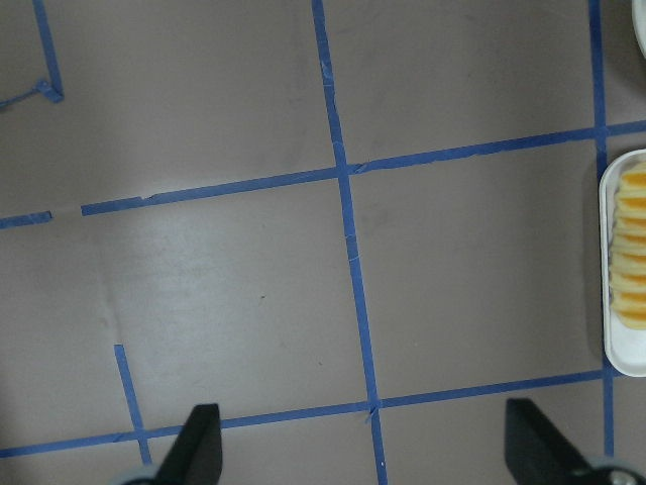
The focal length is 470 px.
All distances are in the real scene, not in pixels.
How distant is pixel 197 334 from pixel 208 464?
35.2 centimetres

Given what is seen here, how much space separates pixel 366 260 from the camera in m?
0.451

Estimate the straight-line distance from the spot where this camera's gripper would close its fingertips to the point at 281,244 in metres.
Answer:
0.299

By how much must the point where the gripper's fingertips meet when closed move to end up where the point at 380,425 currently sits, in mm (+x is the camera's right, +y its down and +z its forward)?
(45, 132, 326)

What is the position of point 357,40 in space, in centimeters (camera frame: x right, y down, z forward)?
(2.9, -17.7, 41.3)

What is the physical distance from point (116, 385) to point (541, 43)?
52.0 cm

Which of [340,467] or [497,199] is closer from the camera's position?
[497,199]

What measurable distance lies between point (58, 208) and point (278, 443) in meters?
0.320

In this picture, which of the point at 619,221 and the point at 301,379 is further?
the point at 301,379

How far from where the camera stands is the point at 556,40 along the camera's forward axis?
41.1cm

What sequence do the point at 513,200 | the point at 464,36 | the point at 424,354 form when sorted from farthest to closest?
1. the point at 424,354
2. the point at 513,200
3. the point at 464,36

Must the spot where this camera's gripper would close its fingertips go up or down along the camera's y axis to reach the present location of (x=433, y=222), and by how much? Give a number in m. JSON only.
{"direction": "up", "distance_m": 0.076}

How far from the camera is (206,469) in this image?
128 mm

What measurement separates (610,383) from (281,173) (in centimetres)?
39.1

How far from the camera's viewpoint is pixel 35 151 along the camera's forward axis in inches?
17.07

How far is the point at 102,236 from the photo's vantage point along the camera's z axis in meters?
0.449

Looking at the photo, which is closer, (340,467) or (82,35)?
(82,35)

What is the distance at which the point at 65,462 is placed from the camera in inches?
19.60

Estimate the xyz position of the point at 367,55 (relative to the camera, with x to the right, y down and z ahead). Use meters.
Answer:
(0.038, -0.166, 0.415)

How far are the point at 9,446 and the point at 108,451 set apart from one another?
10.7 cm

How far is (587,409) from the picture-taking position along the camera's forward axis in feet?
1.573

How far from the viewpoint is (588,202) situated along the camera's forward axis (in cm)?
43.8

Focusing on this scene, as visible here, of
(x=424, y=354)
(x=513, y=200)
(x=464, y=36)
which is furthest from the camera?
(x=424, y=354)

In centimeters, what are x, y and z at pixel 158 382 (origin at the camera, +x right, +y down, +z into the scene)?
(-16.9, 14.3, 47.9)

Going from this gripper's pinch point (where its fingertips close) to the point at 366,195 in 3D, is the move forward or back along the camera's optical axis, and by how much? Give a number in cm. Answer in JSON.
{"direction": "forward", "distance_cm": 27.9}

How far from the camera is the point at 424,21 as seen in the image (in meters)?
0.409

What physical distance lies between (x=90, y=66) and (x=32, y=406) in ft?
1.142
